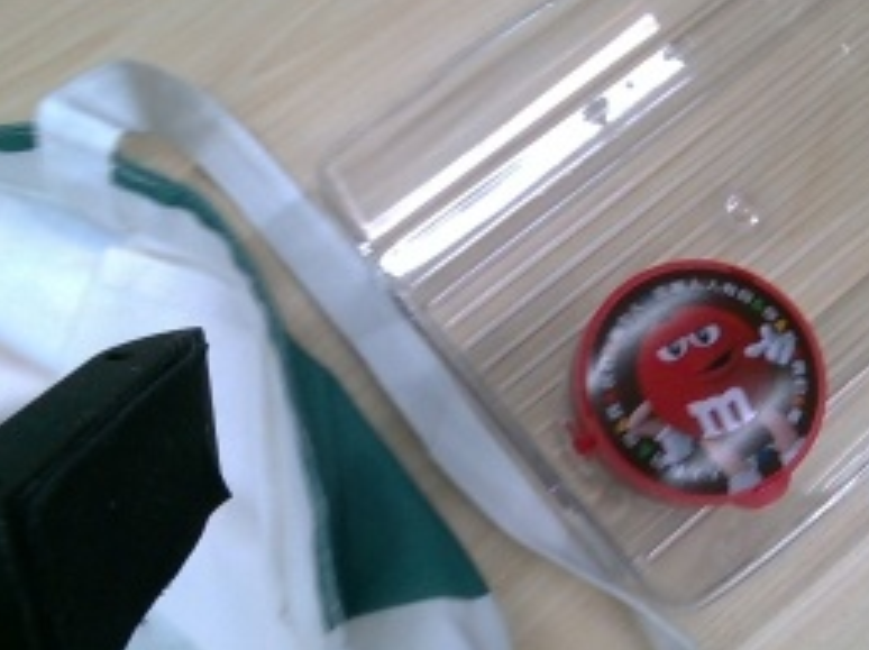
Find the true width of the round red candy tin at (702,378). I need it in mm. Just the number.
64
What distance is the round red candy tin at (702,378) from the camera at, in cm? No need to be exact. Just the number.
19
